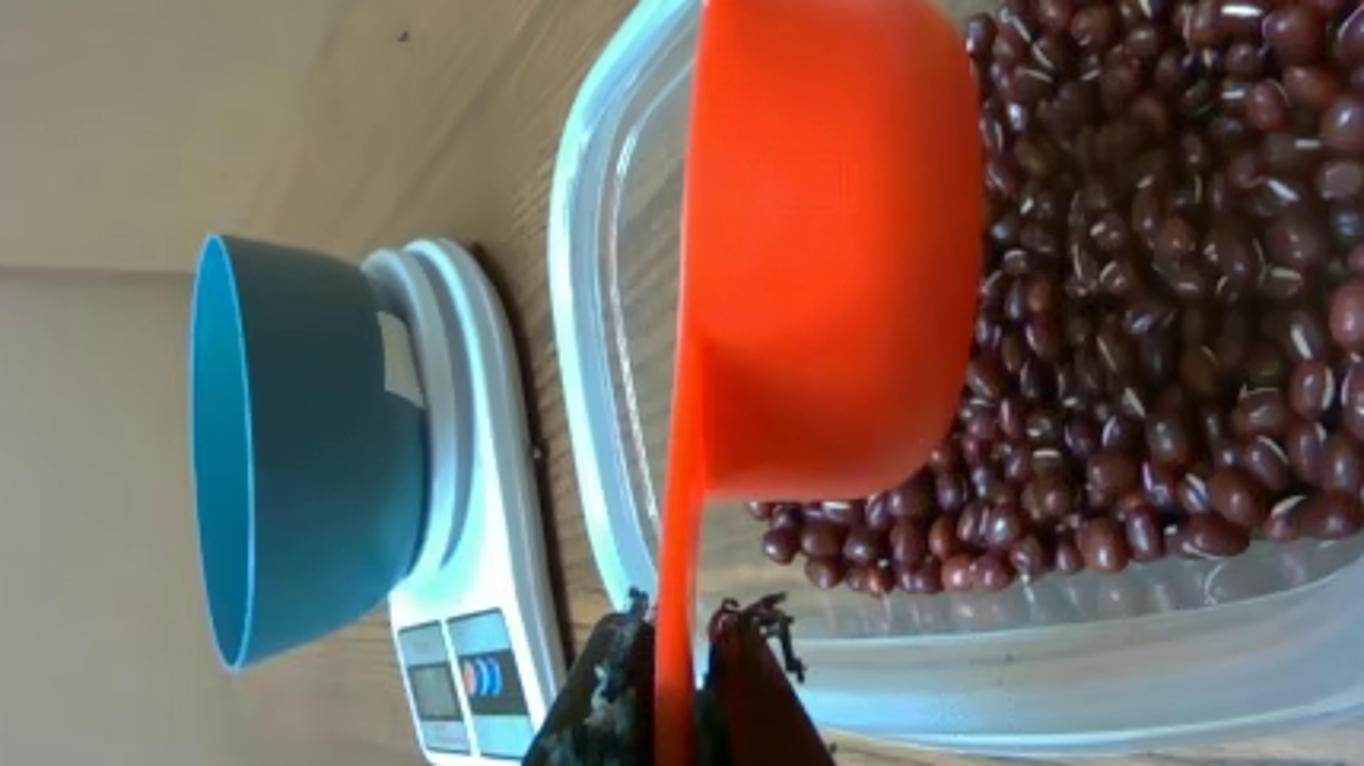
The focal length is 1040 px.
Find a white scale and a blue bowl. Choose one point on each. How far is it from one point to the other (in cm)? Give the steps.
White scale: pixel (472, 599), depth ≈ 39.4 cm
Blue bowl: pixel (310, 440), depth ≈ 34.0 cm
Offset across the image ≈ 8.0 cm
Depth offset = 39.4 - 34.0 = 5.4 cm
Distance = √(offset across the image² + depth offset²) = √(8.0² + 5.4²) = 9.7 cm
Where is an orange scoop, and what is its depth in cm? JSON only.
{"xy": [831, 224], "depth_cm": 9.7}
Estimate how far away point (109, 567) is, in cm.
104.3
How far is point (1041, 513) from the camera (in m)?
0.154
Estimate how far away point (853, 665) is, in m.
0.139
